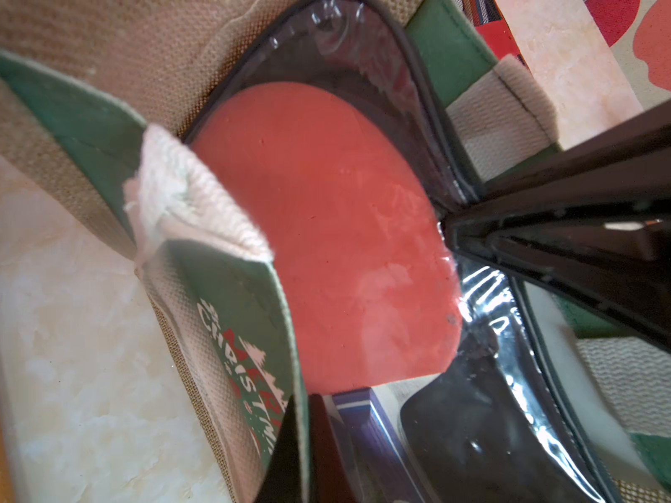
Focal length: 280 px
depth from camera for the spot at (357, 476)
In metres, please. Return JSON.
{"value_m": 0.134}
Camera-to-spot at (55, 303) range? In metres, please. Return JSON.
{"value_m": 0.227}
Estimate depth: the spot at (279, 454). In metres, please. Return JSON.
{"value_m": 0.068}
